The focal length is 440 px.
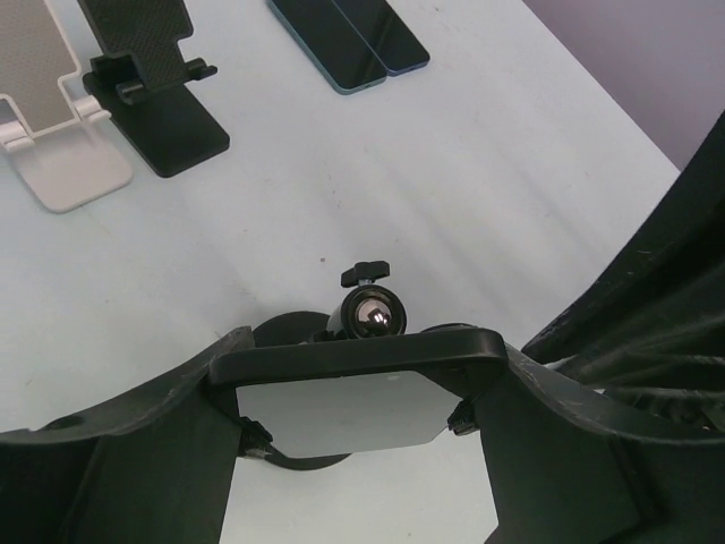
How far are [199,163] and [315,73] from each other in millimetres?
169

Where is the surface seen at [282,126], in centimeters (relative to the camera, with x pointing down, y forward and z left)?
(-14.1, 41.6, 7.9)

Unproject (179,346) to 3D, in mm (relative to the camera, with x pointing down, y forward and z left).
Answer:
(49, 309, 131)

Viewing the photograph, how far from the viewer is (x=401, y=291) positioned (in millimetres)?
386

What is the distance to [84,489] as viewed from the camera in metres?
0.061

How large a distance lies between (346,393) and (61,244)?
29.2 centimetres

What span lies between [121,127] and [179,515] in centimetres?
35.3

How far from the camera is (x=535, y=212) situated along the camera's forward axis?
480 millimetres

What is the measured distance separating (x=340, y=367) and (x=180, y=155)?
322mm

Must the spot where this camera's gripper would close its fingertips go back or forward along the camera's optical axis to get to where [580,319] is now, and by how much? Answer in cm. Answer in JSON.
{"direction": "forward", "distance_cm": 2.6}

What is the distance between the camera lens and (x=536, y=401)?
0.084 metres

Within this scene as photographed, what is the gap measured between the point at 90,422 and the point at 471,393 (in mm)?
93

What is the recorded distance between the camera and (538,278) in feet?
1.457

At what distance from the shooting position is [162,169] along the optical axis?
0.352 metres

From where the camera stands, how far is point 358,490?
0.309 meters

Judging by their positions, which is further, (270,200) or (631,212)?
(631,212)

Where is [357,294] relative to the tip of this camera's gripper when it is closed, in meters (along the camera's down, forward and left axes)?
(-0.010, 0.026, 0.002)

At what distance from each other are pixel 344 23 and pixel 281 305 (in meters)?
0.343

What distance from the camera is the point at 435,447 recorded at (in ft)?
1.116

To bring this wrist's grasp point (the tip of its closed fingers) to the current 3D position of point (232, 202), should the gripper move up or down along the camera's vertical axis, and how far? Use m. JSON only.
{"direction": "up", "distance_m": 0.079}

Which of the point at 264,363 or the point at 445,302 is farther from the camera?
the point at 445,302

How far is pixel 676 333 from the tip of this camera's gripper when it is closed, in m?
0.117

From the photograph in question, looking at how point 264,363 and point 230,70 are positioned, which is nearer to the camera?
point 264,363

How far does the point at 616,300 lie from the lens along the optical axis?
0.169 metres

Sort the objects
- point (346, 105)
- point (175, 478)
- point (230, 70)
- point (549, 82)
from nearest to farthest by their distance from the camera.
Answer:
point (175, 478) → point (230, 70) → point (346, 105) → point (549, 82)

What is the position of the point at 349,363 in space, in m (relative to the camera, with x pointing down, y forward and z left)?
(0.020, 0.104, 0.004)

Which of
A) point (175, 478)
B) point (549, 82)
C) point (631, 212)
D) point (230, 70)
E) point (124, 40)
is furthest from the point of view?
point (549, 82)
